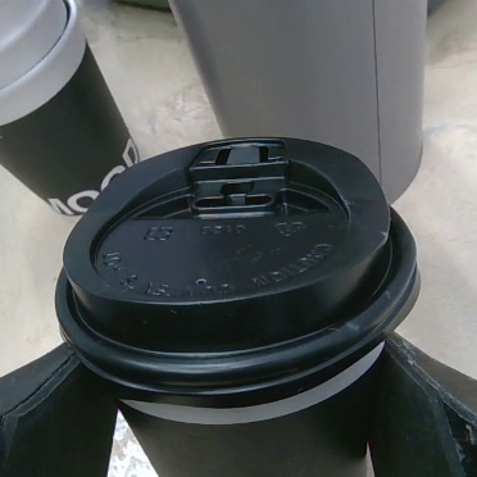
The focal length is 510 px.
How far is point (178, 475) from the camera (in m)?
0.122
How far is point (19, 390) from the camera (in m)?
0.090
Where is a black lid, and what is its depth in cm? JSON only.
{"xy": [231, 246], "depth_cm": 10.7}
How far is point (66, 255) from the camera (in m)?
0.112
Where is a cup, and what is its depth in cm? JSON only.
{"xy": [240, 276], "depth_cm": 9.7}
